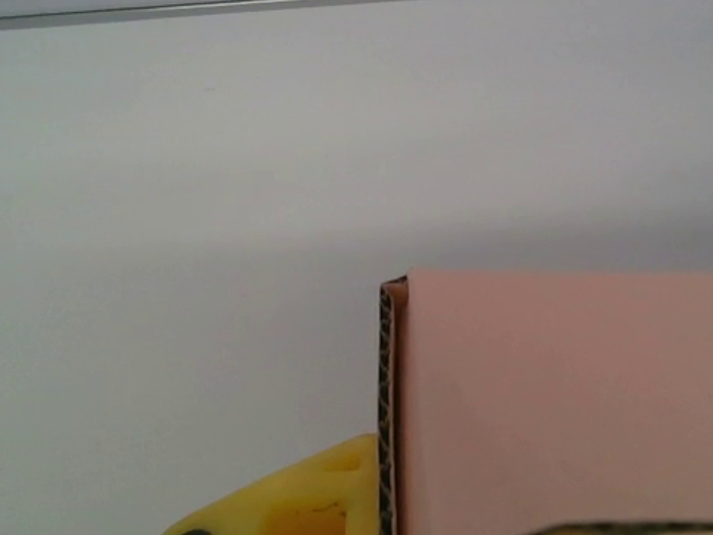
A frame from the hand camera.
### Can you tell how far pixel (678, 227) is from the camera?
Approx. 0.341 m.

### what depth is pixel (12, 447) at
Approx. 0.262 m.

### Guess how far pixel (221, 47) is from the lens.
Approx. 0.430 m.

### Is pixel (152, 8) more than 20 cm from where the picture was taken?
Yep.

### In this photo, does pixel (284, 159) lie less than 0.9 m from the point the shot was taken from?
Yep.

